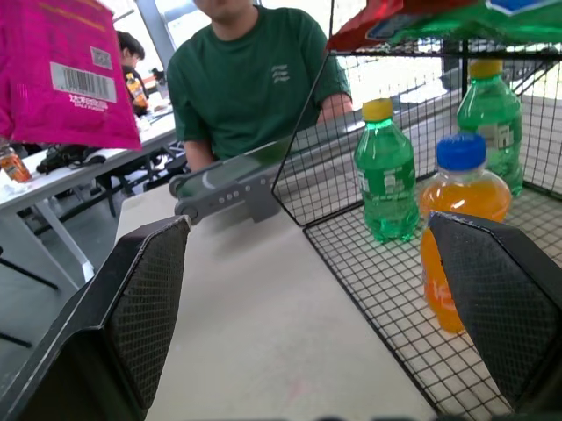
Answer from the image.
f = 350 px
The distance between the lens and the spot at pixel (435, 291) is 26.0 cm.
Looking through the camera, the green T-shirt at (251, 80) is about 83.5 cm away.
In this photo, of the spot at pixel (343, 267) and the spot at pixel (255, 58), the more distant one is the spot at pixel (255, 58).
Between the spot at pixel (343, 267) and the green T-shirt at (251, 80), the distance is 60.2 cm.
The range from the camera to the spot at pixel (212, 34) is 82.9 cm.
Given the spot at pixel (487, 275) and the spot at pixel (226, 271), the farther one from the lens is the spot at pixel (226, 271).
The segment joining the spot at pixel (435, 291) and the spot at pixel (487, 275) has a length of 20.6 cm.
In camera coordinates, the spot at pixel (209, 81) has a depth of 84.8 cm.
